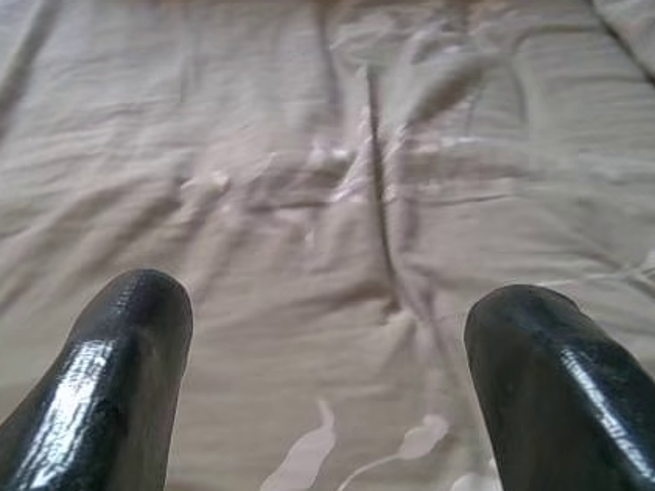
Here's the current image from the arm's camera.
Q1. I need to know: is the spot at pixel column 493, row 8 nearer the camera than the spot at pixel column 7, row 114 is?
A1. no

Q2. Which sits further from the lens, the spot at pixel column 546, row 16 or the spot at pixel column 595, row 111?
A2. spot at pixel column 546, row 16

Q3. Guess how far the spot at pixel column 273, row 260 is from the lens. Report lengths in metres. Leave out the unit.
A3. 0.405

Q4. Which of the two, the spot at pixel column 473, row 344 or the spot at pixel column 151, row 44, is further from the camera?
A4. spot at pixel column 151, row 44

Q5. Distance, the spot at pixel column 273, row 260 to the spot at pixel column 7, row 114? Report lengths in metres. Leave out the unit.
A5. 0.283

